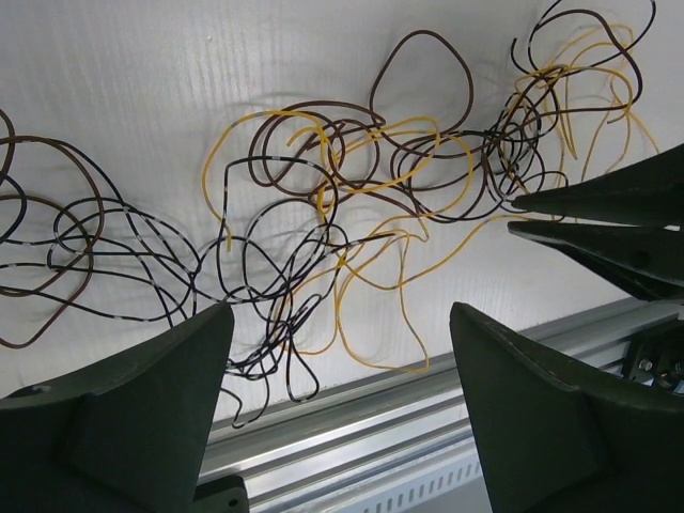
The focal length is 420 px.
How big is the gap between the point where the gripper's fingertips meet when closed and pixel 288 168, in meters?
0.096

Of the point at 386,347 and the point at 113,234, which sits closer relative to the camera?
the point at 113,234

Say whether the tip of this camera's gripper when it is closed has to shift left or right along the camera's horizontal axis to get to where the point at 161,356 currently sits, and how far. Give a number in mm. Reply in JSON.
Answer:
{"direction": "left", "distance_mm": 39}

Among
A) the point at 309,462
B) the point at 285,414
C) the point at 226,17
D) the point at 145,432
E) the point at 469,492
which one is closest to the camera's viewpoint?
the point at 145,432

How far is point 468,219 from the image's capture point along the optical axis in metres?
0.279

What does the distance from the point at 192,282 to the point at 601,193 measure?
0.202 meters

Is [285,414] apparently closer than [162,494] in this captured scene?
No

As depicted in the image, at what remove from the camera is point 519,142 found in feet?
0.889

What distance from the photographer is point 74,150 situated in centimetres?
17.4

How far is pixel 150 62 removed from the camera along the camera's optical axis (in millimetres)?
173

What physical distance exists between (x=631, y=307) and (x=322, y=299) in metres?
0.339

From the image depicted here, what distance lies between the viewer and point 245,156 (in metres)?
0.204

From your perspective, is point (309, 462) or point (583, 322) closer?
point (309, 462)

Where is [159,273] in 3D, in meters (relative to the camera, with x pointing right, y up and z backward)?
(-0.092, -0.005, -0.209)

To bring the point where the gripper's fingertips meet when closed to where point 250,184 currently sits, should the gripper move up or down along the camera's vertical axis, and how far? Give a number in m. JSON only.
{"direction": "up", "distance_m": 0.056}

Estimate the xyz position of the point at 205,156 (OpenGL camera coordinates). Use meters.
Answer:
(-0.065, 0.050, -0.196)

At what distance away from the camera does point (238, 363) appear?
24.6 cm

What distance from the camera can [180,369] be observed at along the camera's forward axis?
0.103 m

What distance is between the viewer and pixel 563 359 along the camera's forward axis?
91mm

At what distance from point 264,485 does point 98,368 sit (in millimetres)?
247

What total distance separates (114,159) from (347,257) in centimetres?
13.0

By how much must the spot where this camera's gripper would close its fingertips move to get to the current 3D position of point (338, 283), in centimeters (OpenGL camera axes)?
(-0.2, 0.5, -10.6)

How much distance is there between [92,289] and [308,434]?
0.567 ft

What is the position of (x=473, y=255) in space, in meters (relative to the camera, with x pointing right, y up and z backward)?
(0.091, 0.005, -0.295)

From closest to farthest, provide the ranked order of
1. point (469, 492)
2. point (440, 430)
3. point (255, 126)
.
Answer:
point (255, 126) < point (440, 430) < point (469, 492)

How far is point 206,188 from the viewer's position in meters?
0.202

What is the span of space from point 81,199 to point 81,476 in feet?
0.492
